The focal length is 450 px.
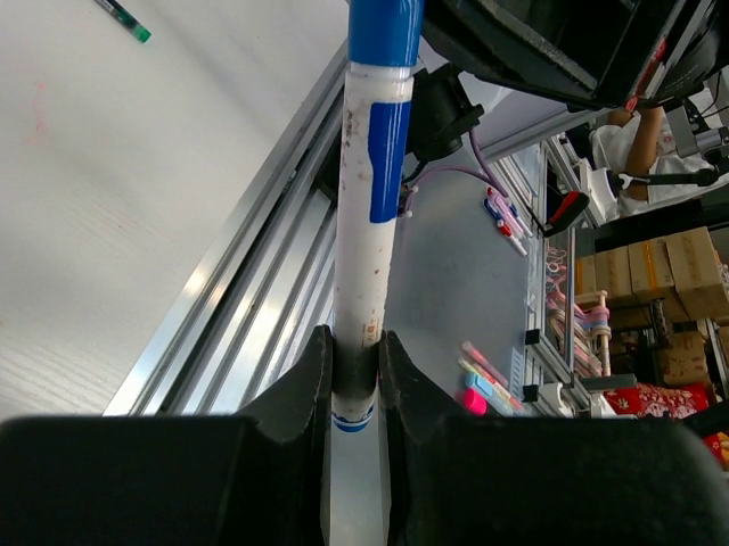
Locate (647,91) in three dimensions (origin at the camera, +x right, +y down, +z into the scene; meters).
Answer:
(0.082, -0.055, 0.129)

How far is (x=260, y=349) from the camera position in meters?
0.373

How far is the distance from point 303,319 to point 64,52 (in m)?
0.272

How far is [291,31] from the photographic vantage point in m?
0.510

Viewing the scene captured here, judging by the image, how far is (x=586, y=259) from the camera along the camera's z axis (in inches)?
160.32

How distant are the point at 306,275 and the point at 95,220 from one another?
0.189 meters

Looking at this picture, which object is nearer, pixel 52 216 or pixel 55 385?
pixel 55 385

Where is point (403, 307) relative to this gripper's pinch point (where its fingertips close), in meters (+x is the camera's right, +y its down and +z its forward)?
(0.047, 0.018, 0.391)

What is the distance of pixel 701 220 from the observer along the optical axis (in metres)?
3.837

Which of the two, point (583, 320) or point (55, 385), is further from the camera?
point (583, 320)

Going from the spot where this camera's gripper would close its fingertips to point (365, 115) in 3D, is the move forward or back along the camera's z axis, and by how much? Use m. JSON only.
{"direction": "back", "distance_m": 0.057}

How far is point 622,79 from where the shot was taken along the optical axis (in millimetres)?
122

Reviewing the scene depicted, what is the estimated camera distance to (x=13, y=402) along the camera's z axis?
24.2 cm

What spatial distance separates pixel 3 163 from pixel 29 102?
4.8cm

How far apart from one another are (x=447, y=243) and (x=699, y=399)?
11.148ft

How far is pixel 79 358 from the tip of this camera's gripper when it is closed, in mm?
216

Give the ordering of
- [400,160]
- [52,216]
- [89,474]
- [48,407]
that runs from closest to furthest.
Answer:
[89,474]
[400,160]
[48,407]
[52,216]

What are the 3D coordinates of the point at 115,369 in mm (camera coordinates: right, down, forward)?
(-163, 60, 286)

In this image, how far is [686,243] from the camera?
3.554 meters

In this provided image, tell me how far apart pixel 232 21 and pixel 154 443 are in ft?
1.662

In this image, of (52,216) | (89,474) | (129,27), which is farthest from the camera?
(129,27)

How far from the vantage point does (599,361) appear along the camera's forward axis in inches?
88.14

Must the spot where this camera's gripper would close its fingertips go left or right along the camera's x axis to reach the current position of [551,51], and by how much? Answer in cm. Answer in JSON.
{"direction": "right", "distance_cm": 4.8}

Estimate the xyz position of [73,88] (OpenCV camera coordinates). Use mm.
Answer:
(-206, -133, 308)

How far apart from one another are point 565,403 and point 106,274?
2.697 feet

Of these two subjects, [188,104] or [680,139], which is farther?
[680,139]

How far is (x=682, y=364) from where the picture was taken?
3320 millimetres
